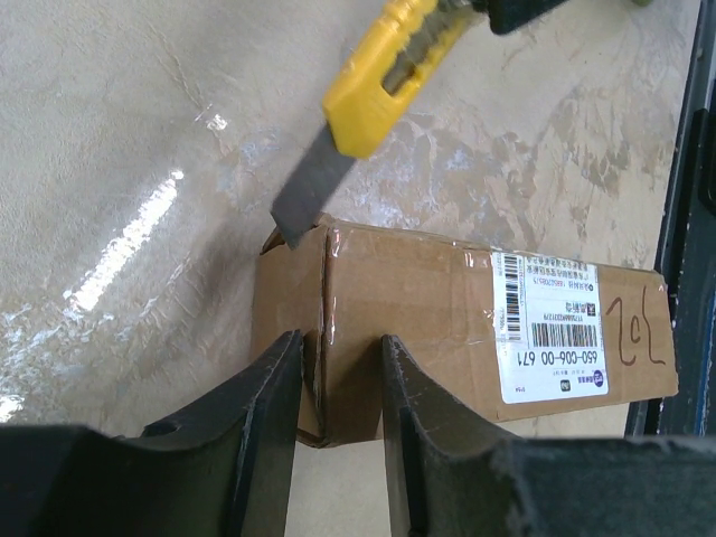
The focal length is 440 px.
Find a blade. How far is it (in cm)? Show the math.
Position in the image: (314, 179)
Opposite edges: (281, 231), (335, 149)
Size in the image = √((335 − 281)² + (231 − 149)²) = 98 px
True size ≈ 2.5 cm
Depth = focal length × true size / size in the image = 440 × 2.5 / 98 = 11.2 cm
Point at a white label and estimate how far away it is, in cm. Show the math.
Position in the image: (548, 319)
Opposite edges: (541, 256), (555, 398)
Size in the image = √((555 − 541)² + (398 − 256)²) = 143 px
True size ≈ 6.5 cm
Depth = focal length × true size / size in the image = 440 × 6.5 / 143 = 20.0 cm
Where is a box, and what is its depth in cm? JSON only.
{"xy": [523, 335], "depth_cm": 18.8}
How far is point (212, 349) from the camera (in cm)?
18.6
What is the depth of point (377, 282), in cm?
15.0
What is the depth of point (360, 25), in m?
0.252
